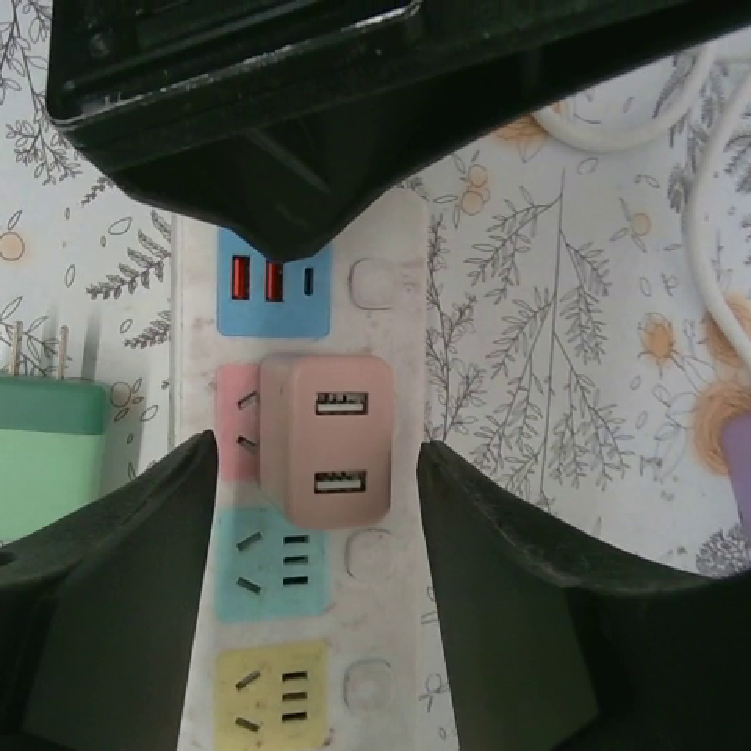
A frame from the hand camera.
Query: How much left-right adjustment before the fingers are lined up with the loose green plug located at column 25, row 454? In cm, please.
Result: The arm's lateral step to align the jaws with the loose green plug located at column 25, row 454 is 8.0 cm to the left.
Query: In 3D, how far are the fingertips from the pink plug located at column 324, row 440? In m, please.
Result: The separation between the fingertips and the pink plug located at column 324, row 440 measures 0.011 m.
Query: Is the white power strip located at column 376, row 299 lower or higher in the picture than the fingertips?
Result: The white power strip located at column 376, row 299 is higher in the picture.
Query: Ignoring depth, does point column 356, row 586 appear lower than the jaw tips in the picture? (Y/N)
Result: Y.
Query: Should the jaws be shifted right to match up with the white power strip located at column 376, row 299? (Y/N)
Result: Y.
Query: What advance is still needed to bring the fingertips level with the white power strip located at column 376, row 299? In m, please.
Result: Along the tool axis, the white power strip located at column 376, row 299 sits beyond the tool tip by 0.057 m.
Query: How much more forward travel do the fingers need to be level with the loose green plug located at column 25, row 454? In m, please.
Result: Along where the gripper points, the separation between its tips and the loose green plug located at column 25, row 454 is 0.009 m.
